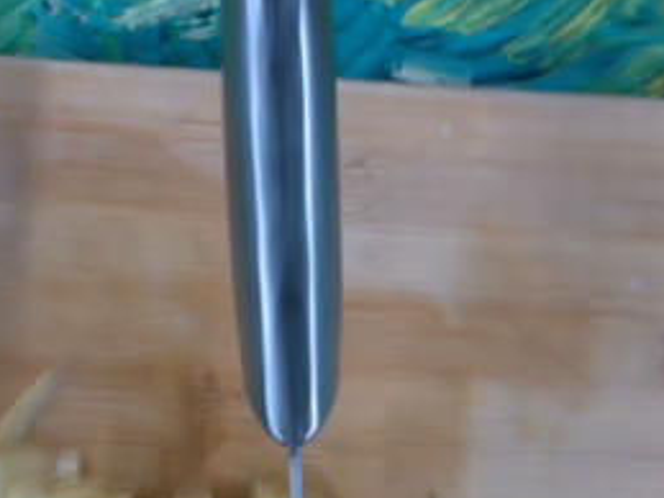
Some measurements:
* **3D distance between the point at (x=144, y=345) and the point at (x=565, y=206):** 12.4 centimetres
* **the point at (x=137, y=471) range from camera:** 31.4 centimetres
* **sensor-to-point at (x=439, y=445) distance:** 32.5 centimetres
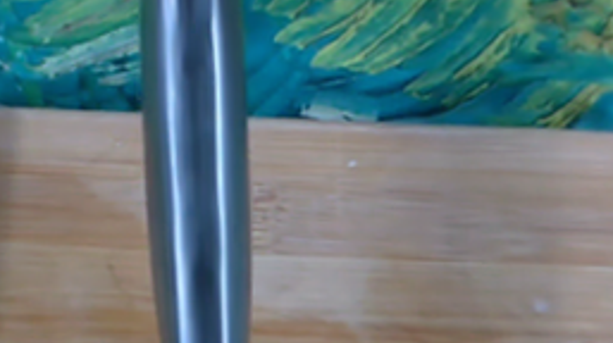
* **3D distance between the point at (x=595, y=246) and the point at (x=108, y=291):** 14.3 centimetres
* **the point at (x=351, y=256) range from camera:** 31.3 centimetres
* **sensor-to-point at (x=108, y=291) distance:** 30.2 centimetres
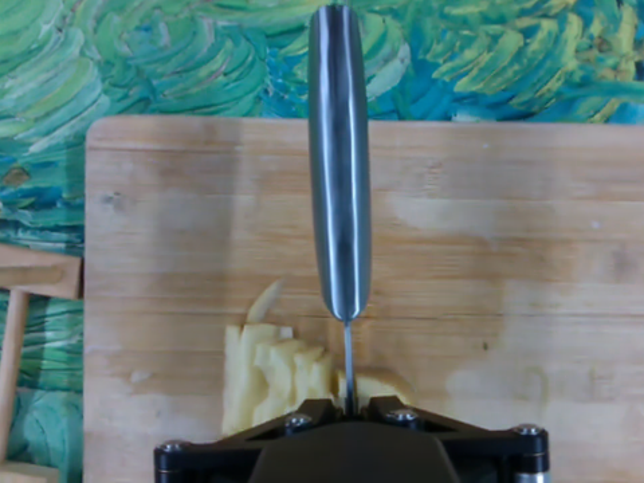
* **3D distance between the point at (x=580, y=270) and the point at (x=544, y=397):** 5.4 centimetres
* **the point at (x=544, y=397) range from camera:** 30.1 centimetres
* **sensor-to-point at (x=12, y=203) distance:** 33.5 centimetres
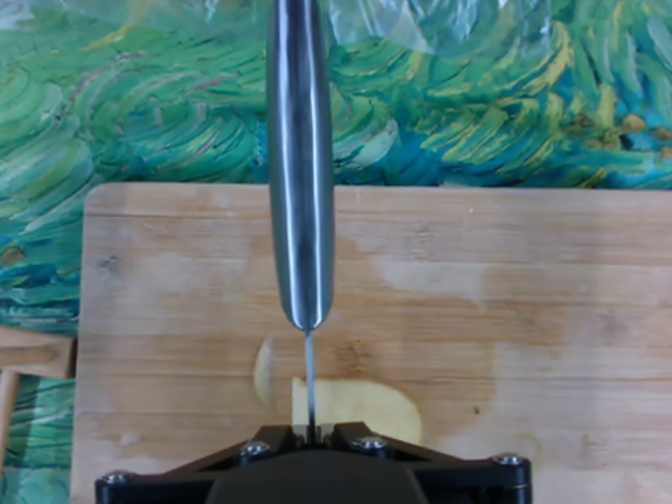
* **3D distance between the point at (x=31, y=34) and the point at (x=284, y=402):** 21.3 centimetres
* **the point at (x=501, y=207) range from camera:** 35.4 centimetres
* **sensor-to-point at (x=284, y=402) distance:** 34.3 centimetres
